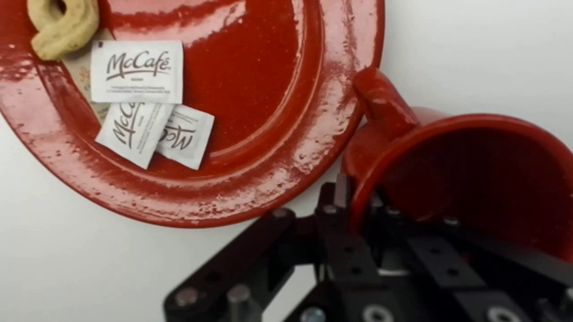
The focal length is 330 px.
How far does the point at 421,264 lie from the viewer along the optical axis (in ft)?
0.311

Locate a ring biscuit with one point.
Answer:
[65,26]

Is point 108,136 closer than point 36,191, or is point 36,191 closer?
point 108,136

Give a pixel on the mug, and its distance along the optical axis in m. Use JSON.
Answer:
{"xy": [483, 179], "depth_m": 0.182}

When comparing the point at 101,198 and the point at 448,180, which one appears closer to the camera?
the point at 448,180

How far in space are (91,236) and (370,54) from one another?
259 mm

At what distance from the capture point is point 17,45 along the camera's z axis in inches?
8.65

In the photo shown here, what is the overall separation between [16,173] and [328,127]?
24.9 centimetres

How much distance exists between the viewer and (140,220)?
0.243 metres

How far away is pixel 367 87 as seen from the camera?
15.7cm

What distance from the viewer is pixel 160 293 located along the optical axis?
0.286m

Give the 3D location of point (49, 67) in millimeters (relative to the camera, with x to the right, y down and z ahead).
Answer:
(-164, -66, 228)

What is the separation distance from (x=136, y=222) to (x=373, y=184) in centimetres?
20.9

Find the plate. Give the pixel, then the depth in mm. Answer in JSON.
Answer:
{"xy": [251, 84], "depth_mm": 224}

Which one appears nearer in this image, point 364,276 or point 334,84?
point 364,276

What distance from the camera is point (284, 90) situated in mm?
223

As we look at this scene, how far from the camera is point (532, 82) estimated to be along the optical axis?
20.6cm

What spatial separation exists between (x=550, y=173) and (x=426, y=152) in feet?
0.224

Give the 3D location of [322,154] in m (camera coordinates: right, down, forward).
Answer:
(0.023, -0.005, 0.214)

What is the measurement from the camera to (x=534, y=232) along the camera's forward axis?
5.79 inches
